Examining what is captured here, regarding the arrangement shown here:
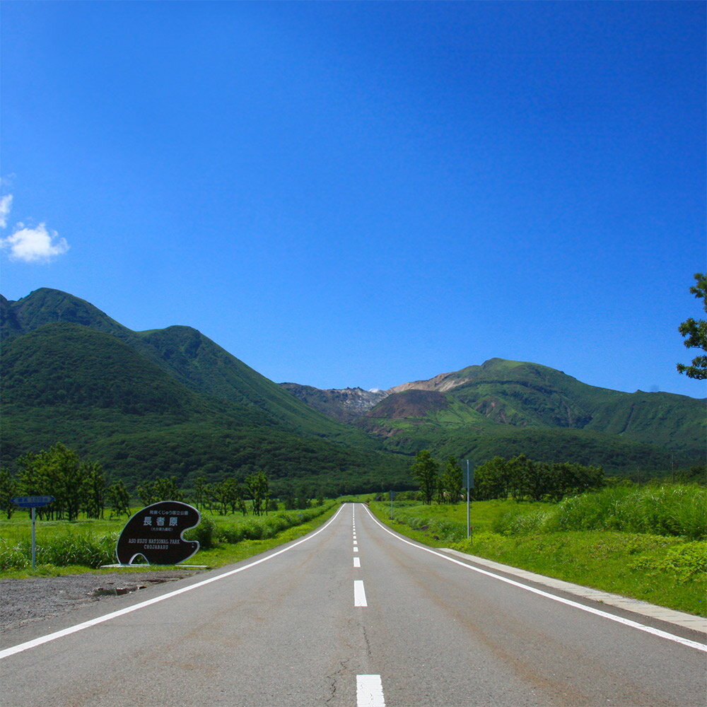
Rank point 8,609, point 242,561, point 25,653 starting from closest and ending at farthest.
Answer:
point 25,653 < point 8,609 < point 242,561

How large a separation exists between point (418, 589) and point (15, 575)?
9649mm

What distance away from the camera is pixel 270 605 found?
8430mm

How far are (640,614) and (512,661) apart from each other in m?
3.48

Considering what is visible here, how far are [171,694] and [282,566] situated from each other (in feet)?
41.5

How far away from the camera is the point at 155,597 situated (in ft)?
30.3

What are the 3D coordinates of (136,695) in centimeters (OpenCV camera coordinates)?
(-168, 264, 414)

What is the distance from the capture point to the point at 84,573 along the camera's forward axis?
13.7 meters

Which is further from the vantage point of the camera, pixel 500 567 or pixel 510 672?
pixel 500 567

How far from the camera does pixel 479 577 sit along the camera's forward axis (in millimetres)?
12500

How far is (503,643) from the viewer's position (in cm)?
586

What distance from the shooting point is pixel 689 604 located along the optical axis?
7.78 metres

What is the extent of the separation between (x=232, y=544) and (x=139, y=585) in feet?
60.5

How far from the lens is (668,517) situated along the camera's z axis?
46.6ft

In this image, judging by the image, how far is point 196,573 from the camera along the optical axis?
1430 cm

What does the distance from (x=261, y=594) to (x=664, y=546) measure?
8.34m

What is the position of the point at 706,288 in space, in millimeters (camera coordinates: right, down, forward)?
(17641, -3267, 26734)

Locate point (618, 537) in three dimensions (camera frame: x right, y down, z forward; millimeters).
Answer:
(6670, 4627, 13445)

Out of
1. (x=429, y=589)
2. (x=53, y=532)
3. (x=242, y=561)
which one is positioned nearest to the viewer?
(x=429, y=589)

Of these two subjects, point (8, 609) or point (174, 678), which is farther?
point (8, 609)

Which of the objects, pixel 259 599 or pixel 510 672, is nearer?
pixel 510 672

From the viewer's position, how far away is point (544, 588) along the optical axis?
10273 mm

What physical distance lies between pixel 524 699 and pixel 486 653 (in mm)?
1363
